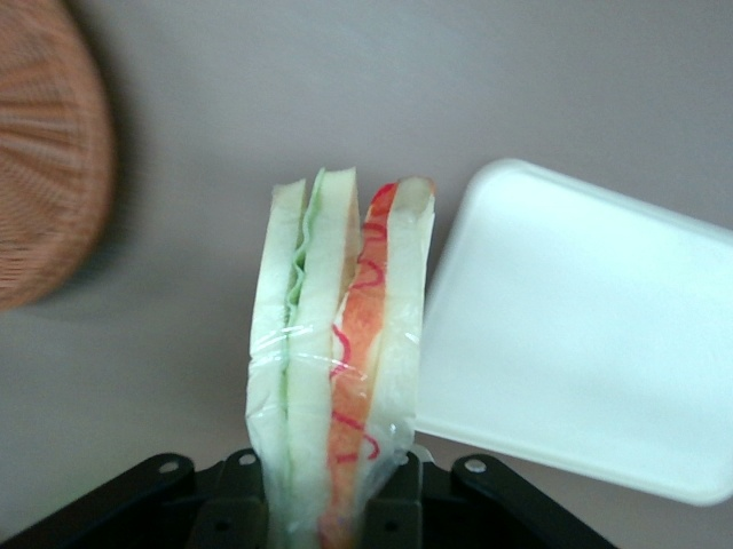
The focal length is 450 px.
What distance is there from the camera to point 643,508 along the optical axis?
480mm

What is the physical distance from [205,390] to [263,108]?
10.52 inches

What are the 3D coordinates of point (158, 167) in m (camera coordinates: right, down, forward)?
(-0.168, -0.090, 0.353)

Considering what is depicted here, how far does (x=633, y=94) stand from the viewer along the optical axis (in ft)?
1.088

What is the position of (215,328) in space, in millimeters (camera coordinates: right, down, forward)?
(-140, 44, 405)

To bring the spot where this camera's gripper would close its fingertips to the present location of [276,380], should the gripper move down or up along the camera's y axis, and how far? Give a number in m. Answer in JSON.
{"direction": "up", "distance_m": 0.028}

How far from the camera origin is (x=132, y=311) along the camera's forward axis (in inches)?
15.70

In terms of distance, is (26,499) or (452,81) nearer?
(452,81)

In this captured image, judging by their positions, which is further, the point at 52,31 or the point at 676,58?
the point at 676,58

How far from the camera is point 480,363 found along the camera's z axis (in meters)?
0.413

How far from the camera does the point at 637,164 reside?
350 millimetres

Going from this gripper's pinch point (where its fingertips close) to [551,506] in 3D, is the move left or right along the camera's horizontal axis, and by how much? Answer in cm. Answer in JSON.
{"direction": "right", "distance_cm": 5.2}

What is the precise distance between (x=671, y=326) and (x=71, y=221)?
0.503m

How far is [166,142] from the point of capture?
1.135 feet

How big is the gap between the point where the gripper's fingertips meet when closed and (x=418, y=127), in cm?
25.2

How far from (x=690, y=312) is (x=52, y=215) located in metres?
0.546

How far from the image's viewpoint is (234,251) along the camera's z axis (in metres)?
0.378

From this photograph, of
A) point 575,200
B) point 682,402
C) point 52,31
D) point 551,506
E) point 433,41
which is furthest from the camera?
point 682,402

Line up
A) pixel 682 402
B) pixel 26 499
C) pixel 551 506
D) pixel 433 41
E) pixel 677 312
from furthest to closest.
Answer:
pixel 26 499 > pixel 682 402 > pixel 677 312 > pixel 433 41 > pixel 551 506

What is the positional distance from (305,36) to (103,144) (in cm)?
15.9

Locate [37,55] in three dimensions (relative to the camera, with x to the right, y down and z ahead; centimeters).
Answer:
(-23.5, -16.0, 31.4)

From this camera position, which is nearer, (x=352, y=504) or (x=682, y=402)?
(x=352, y=504)

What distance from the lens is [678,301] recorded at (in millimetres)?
391

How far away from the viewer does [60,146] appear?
334mm

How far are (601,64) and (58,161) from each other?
414 millimetres

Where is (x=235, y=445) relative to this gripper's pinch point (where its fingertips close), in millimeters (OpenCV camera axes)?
(-125, 117, 289)
